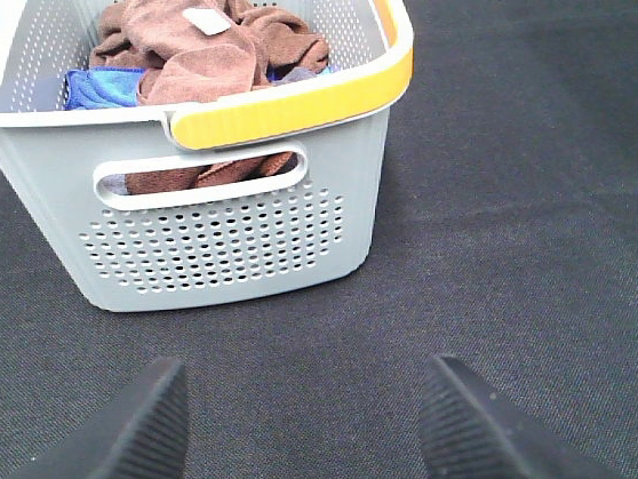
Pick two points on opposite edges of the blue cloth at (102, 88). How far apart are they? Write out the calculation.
Actual size ~ 6.5 cm
Endpoints: (66, 88), (137, 88)
Size in pixels = 137 - 66 = 71 px
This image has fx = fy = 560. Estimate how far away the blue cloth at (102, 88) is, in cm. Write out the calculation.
Distance from the camera = focal length * actual size / size in pixels = 560 * 6.5 / 71 = 51.3 cm
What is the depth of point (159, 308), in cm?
42.3
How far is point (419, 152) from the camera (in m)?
0.541
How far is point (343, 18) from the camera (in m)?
0.498
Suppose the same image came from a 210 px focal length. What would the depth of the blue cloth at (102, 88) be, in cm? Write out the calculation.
Distance from the camera = focal length * actual size / size in pixels = 210 * 6.5 / 71 = 19.2 cm
